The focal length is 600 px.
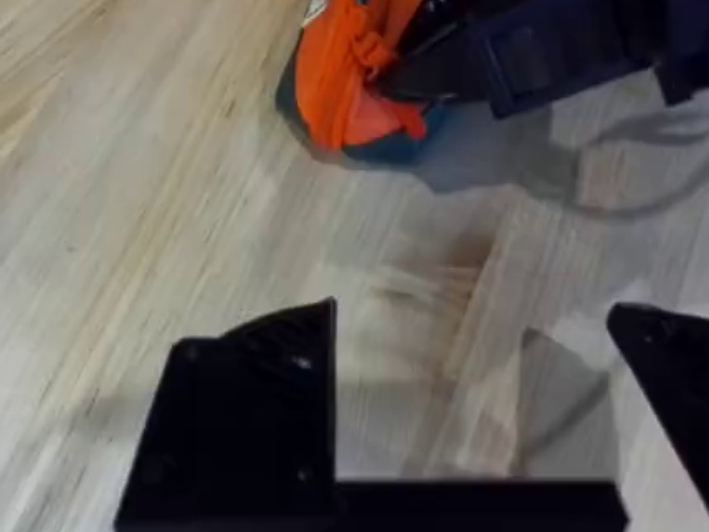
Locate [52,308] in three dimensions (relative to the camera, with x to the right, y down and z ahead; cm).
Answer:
(-13.6, 1.9, 26.7)

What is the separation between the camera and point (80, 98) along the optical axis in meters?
0.295

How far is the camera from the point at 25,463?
24.9 cm

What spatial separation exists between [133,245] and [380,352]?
125 mm

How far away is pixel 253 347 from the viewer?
0.165 m

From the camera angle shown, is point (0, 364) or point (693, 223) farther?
point (693, 223)

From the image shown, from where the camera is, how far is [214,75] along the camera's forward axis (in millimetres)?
305

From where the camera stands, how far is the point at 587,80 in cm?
19.5

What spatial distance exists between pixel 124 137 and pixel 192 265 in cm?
7.4

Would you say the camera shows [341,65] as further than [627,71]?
Yes

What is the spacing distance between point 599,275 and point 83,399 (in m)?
0.244

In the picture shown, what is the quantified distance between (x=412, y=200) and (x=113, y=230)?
14.3cm

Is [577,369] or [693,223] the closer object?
[577,369]

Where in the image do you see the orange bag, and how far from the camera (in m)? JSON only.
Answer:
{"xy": [369, 57], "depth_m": 0.241}

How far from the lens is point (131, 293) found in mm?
272

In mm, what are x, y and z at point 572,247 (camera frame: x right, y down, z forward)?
(106, -9, 296)

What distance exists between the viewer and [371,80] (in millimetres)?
247

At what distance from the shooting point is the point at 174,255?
27.8 centimetres
